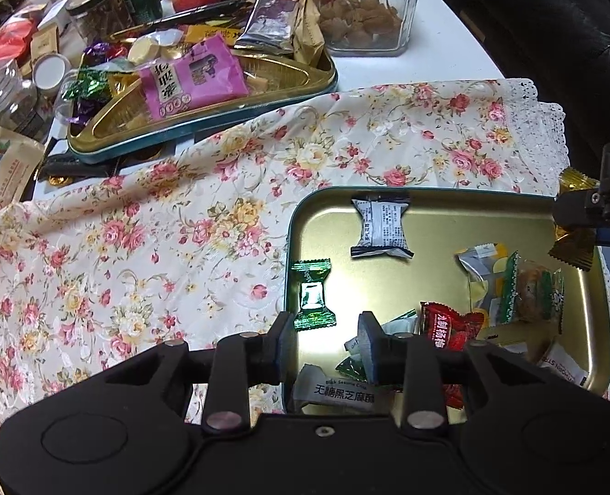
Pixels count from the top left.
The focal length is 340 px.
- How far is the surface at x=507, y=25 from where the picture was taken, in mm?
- 626 millimeters
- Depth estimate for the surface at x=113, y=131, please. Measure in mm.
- 304 millimeters
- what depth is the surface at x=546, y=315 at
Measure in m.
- 0.246 meters
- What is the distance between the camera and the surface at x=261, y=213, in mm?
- 318 millimeters
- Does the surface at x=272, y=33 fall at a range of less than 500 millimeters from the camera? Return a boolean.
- true
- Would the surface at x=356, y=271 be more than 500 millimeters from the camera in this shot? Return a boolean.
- false
